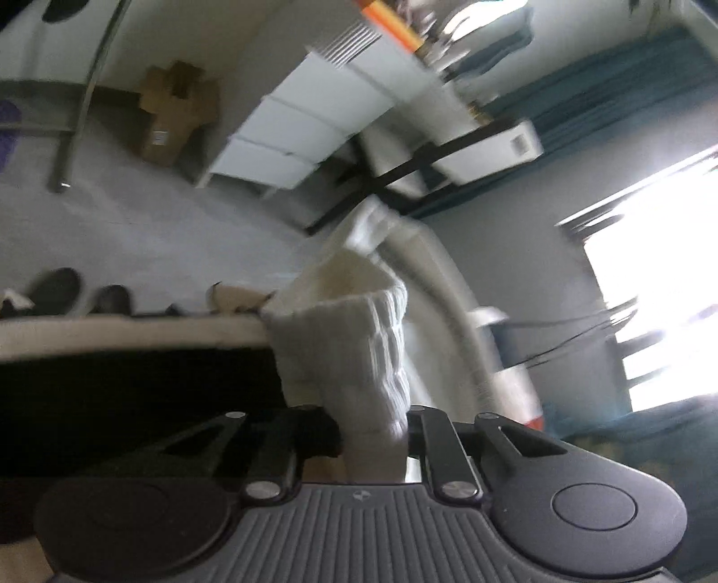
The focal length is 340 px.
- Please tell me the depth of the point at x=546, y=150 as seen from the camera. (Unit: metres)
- approx. 1.422m
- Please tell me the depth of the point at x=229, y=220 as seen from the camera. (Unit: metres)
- approx. 1.049m
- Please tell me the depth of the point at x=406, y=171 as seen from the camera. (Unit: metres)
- approx. 1.072m
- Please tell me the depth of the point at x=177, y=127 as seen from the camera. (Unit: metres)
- approx. 0.807m
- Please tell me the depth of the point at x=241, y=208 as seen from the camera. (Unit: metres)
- approx. 1.108m
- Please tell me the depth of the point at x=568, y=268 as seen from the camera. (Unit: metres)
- approx. 1.487m
